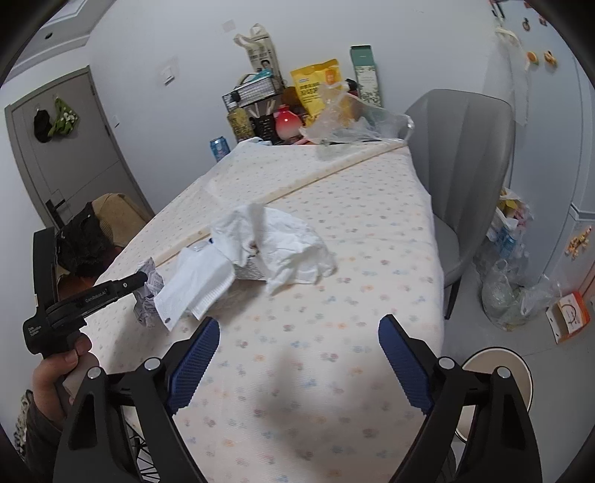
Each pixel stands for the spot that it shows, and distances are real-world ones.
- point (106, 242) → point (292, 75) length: 94 cm
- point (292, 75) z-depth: 68 cm
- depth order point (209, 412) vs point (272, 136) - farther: Point (272, 136)
